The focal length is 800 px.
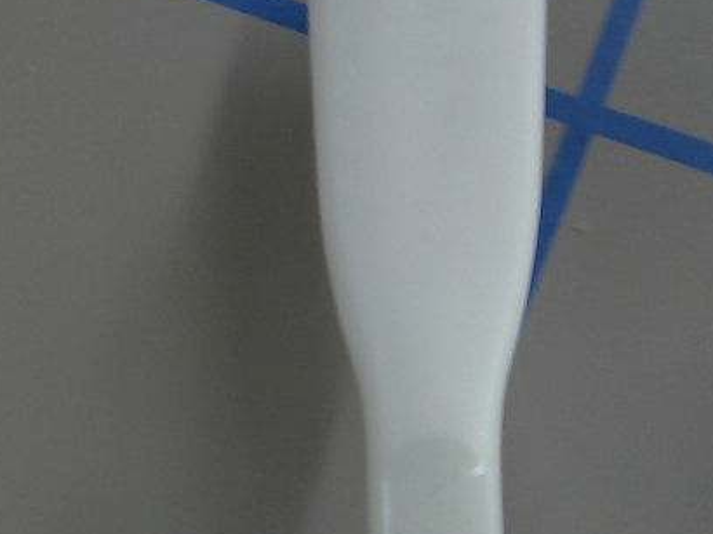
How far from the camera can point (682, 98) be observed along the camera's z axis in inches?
10.89

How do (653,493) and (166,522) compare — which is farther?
(166,522)

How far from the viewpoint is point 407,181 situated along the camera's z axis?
0.137 metres

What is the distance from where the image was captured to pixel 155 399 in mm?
310

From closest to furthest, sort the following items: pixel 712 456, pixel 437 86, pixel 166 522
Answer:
1. pixel 437 86
2. pixel 712 456
3. pixel 166 522

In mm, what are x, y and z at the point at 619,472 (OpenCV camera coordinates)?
(96, 75, 292)

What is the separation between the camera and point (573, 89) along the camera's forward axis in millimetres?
281

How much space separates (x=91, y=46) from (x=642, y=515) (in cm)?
26.7

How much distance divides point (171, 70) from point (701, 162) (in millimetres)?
192

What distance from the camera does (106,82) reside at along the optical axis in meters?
0.301

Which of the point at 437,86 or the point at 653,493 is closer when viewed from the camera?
the point at 437,86

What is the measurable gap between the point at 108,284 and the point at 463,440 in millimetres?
204

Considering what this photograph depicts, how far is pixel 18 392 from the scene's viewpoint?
31.7cm

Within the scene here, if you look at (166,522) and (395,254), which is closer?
(395,254)

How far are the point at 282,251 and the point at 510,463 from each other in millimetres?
115

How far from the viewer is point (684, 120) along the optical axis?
0.277 meters

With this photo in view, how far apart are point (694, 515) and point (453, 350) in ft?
0.658

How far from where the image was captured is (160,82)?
11.73 inches

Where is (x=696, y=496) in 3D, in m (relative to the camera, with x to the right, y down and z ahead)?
(0.124, 0.083, 0.290)

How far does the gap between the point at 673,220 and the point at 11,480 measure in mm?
272

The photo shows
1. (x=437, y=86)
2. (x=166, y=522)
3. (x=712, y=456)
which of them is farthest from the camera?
(x=166, y=522)

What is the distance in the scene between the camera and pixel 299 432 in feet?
0.999

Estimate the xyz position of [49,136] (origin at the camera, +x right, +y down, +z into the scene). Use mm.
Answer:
(-116, -49, 306)
